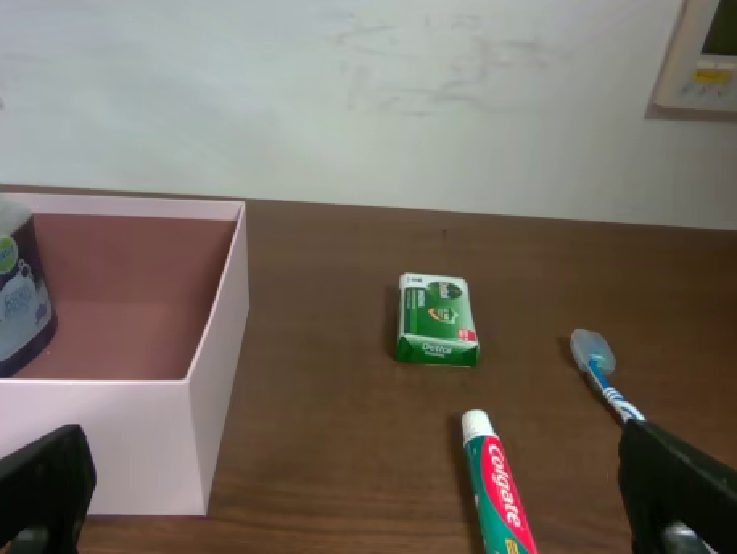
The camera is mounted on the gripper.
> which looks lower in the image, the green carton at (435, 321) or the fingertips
The fingertips are lower in the image.
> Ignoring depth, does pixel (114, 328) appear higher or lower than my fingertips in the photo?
Pixel (114, 328) is higher in the photo.
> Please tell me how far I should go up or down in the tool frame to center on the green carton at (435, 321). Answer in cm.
It's 12.6 cm down in the gripper's frame.
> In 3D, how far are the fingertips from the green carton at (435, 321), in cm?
29.4 cm from the fingertips.
